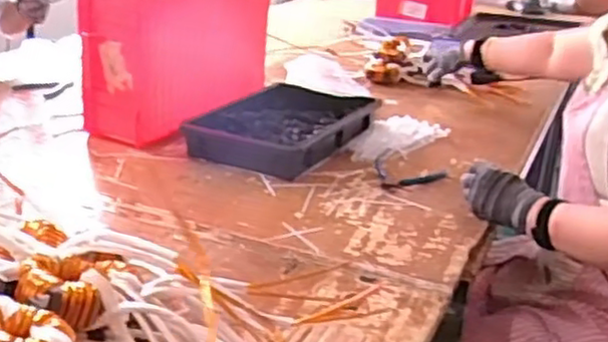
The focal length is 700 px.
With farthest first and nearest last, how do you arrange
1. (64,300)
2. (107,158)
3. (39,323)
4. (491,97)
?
(491,97), (107,158), (64,300), (39,323)

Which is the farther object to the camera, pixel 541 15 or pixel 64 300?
pixel 541 15

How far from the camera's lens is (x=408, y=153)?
125.5 cm

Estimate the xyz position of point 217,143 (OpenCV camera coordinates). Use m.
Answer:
(-0.146, -0.045, 1.164)

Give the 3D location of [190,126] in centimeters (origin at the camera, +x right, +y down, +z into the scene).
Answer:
(-19.5, -7.5, 118.6)

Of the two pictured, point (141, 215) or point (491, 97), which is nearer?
point (141, 215)

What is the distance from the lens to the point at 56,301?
1.768 feet

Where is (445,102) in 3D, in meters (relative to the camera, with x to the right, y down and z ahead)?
(0.313, -0.150, 1.572)

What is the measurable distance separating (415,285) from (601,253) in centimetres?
26.7

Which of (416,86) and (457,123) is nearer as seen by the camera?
(457,123)

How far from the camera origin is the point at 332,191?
3.601 feet

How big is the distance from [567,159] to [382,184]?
0.904ft

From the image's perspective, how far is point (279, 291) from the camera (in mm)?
804

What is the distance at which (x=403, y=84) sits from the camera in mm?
1714

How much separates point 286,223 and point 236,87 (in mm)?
465

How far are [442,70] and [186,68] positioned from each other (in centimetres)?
61.3

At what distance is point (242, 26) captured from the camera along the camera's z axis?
135.2 centimetres

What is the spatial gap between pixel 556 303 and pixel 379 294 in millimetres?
377

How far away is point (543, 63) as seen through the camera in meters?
1.383

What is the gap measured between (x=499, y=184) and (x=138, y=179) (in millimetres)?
549

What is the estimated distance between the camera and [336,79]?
1.413 metres

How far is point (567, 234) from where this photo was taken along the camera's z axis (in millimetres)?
950

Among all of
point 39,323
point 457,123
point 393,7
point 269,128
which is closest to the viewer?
point 39,323
